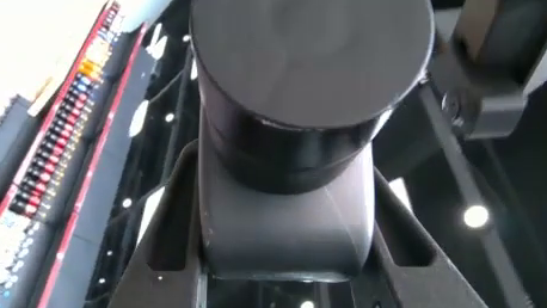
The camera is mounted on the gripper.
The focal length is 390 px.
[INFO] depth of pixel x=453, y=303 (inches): 3.0
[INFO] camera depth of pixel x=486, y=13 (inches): 7.9
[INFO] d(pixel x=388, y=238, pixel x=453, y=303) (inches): 0.7
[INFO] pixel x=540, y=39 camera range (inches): 7.8
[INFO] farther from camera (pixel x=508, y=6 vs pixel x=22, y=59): pixel x=22, y=59
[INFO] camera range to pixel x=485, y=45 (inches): 8.0
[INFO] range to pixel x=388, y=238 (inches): 3.6
